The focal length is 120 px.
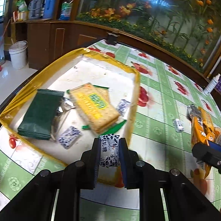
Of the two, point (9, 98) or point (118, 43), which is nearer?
point (9, 98)

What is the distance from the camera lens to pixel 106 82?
29.4cm

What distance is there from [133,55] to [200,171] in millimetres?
547

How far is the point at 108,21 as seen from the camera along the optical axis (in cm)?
101.5

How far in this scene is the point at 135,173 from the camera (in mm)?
70

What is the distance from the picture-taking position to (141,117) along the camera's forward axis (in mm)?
252

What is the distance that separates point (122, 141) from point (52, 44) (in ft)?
4.955

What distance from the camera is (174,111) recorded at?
0.307 meters

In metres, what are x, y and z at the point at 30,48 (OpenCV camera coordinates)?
(-1.088, -0.858, 1.148)

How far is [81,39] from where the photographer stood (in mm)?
1174

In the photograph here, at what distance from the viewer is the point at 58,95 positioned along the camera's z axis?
18.2cm

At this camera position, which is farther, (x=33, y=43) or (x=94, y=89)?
(x=33, y=43)

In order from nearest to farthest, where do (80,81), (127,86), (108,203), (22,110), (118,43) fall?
(108,203)
(22,110)
(80,81)
(127,86)
(118,43)

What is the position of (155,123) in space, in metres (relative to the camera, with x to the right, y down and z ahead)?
(0.103, 0.030, 0.252)

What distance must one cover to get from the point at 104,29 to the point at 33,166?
4.390 ft

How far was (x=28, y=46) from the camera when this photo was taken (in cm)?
113.3

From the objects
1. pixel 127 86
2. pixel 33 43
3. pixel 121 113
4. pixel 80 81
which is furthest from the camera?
pixel 33 43

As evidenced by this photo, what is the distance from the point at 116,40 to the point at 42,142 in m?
0.585

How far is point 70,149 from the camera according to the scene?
161 millimetres

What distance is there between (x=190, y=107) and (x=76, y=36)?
4.522 ft

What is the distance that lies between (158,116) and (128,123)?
0.364 ft

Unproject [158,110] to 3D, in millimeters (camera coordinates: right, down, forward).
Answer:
(126, -1, 287)

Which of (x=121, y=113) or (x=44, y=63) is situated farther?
(x=44, y=63)
